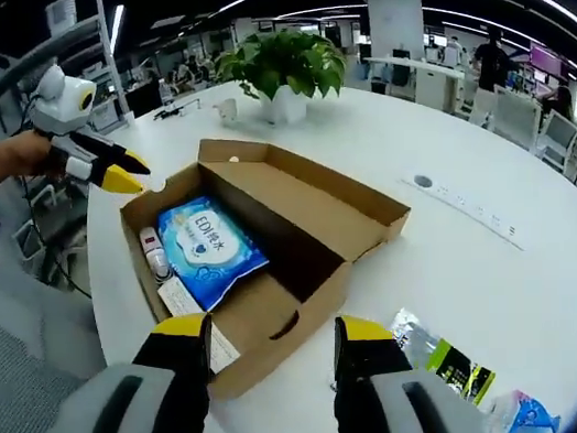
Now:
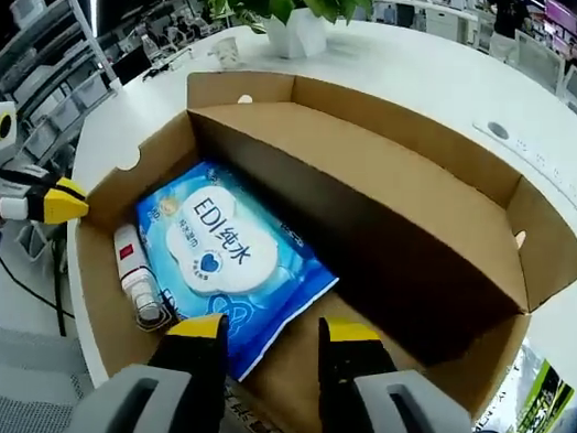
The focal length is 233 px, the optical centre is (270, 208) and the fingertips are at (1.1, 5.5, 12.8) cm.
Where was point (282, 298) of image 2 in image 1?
[237, 269]
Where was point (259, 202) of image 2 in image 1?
[232, 221]
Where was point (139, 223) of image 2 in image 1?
[159, 226]
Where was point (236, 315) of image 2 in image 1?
[211, 277]
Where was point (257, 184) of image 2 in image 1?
[234, 212]
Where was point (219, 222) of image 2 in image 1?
[209, 229]
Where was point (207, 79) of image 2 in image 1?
[212, 144]
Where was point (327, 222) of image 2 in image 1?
[270, 234]
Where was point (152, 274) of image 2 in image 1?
[165, 253]
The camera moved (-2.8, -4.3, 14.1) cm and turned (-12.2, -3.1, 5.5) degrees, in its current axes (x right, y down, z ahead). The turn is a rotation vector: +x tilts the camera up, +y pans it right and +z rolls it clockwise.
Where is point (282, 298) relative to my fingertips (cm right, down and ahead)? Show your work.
Match in image 1: (237, 269)
Lens distortion: small
Without the rotation = (237, 269) rotated by (12.2, 3.1, -5.5) degrees = (254, 220)
Parallax in y = 220 - 298 = -78 px
Pixels from centre = 220 - 208 = 12 px
Depth = (focal length · move down - pixels from centre · move ahead) / parallax = (233 · (-4.3) - 12 · 14.1) / (-78) = (-1001.9 - 169.2) / (-78) = -1171.1 / (-78) = 15.0 cm
Right of the camera ≈ 0.8 cm
Down from the camera ≈ 6.1 cm
From the fingertips = (right, down, depth) - fingertips = (0.8, 6.1, 15.0) - (1.1, 5.5, 12.8) = (-0.3, 0.6, 2.2) cm
Between the fingers? no
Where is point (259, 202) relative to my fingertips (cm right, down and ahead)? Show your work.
Match in image 1: (232, 221)
Lens distortion: small
Without the rotation = (232, 221) rotated by (12.2, 3.1, -5.5) degrees = (244, 174)
Parallax in y = 174 - 202 = -28 px
Pixels from centre = 174 - 208 = -34 px
Depth = (focal length · move down - pixels from centre · move ahead) / parallax = (233 · (-4.3) - (-34) · 14.1) / (-28) = (-1001.9 - (-479.4)) / (-28) = -522.5 / (-28) = 18.7 cm
Right of the camera = (x - centre x) · depth / focal length = (259 - 270) · 18.7 / 233 = -0.9 cm
Down from the camera = (y - centre y) · depth / focal length = (202 - 208) · 18.7 / 233 = -0.5 cm
From the fingertips = (right, down, depth) - fingertips = (-0.9, -0.5, 18.7) - (1.1, 5.5, 12.8) = (-2.0, -6.0, 5.9) cm
Between the fingers? no
